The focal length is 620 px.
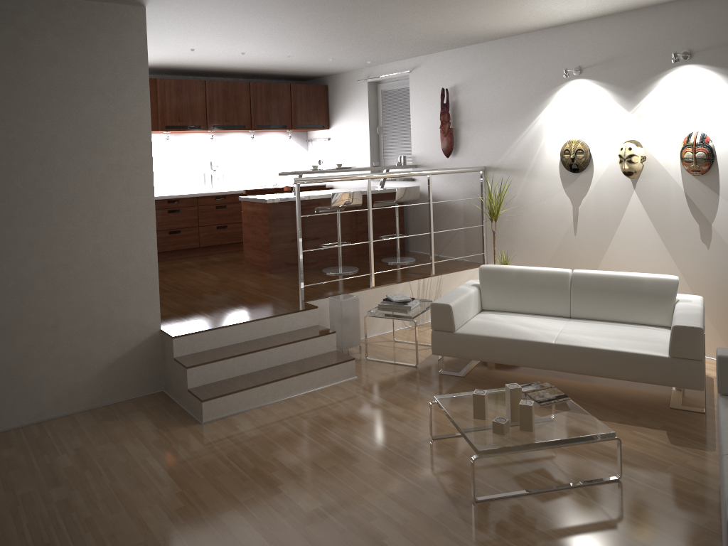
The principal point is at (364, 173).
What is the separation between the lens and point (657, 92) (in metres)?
5.06

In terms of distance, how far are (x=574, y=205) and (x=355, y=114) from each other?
11.8 feet

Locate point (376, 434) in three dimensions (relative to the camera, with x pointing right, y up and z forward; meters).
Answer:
(0.07, -1.57, 3.74)

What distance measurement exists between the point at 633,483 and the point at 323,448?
1.65 metres

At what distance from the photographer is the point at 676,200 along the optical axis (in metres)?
4.98

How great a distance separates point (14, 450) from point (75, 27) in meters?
2.69

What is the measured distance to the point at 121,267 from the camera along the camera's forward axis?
4405 mm

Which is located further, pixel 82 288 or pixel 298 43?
pixel 298 43

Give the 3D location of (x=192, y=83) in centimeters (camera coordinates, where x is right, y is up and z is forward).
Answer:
(-214, 112, 776)

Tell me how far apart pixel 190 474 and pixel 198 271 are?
3651 mm

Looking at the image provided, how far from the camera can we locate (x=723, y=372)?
3.22 meters

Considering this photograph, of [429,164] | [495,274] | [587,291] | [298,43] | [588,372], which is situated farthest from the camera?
[429,164]

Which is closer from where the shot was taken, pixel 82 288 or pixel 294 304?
pixel 82 288

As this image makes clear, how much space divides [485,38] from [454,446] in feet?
13.4

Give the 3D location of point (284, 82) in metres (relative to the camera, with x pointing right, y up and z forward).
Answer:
(-1.18, 1.35, 9.27)

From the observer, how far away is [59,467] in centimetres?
348

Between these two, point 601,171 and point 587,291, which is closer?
point 587,291

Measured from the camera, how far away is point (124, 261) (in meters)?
4.41

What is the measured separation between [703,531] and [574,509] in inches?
20.9

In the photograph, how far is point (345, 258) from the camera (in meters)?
7.10

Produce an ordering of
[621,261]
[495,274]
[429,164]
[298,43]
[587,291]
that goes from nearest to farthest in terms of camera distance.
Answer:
[587,291]
[495,274]
[621,261]
[298,43]
[429,164]

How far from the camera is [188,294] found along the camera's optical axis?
5695 mm

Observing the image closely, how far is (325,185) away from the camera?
9.01 meters
